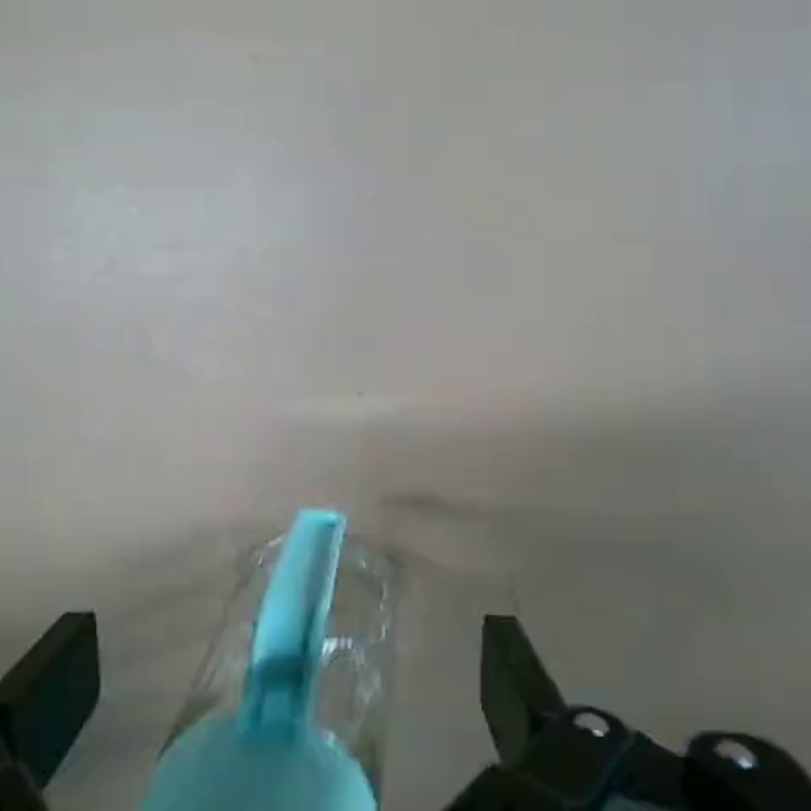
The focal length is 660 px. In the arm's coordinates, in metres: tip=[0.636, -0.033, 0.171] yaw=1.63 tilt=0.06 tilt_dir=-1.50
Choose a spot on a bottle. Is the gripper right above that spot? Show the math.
Bottle: pixel (340, 631)
Going straight down, the gripper lands at: (308, 577)
Offset right in the picture ≈ 0.001 m
Offset up in the picture ≈ -0.084 m
Picture right, in the arm's axes = (cos(yaw), sin(yaw)) = (cos(1.63), sin(1.63)) = (-0.059, 0.998)
Picture up, in the arm's axes = (-sin(yaw), cos(yaw)) = (-0.998, -0.059)
Move = offset right × picture right + offset up × picture up = 0.001 × (-0.059, 0.998) + (-0.084) × (-0.998, -0.059) = (0.084, 0.006) m
Target = tip + move = (0.636, -0.033) + (0.084, 0.006) = (0.720, -0.027) m
Distance to move = √(0.084² + 0.006²) = 0.084 m
Lined up (within 0.02 m)? 0.084 ≥ 0.02, so no
